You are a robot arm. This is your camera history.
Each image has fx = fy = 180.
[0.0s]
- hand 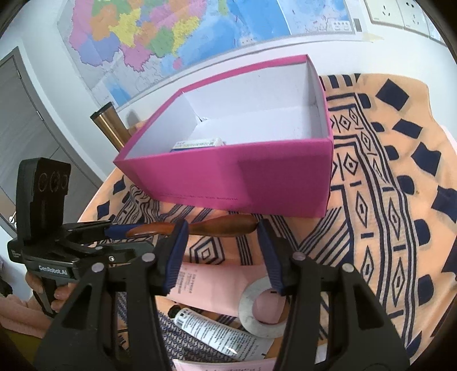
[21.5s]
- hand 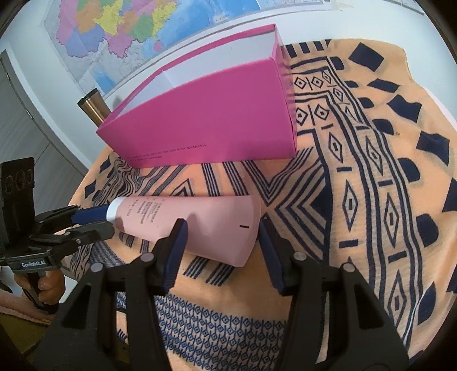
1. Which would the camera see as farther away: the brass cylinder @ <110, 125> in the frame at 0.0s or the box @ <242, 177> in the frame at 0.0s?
The brass cylinder
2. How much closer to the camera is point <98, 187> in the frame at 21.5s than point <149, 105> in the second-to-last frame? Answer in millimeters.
169 mm
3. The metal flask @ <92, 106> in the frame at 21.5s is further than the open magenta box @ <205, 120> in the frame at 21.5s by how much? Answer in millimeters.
Roughly 242 mm
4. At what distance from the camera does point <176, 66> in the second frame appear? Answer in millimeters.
Roughly 341 mm
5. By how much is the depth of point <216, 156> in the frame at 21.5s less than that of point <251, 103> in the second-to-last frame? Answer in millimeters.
133 mm
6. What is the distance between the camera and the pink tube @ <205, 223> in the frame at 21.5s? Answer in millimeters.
Roughly 125 mm
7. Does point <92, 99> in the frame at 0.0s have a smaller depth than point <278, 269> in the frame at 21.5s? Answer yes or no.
No
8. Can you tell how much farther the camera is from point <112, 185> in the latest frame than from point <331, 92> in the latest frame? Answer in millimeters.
Roughly 100 mm
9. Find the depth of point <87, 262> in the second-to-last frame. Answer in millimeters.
Roughly 90 mm
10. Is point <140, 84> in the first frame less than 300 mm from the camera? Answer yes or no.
No
